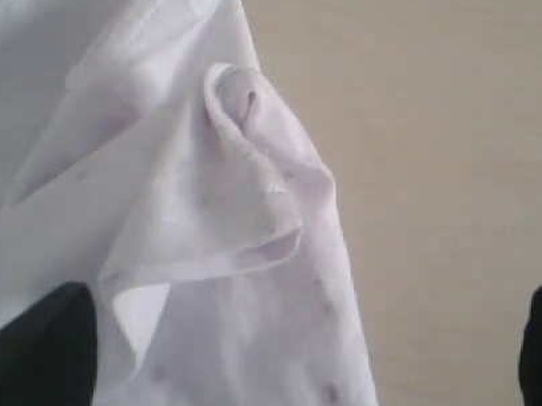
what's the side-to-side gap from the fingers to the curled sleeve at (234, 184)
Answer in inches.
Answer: Left by 0.9 inches
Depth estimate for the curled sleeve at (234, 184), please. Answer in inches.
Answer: Approximately 7.6 inches
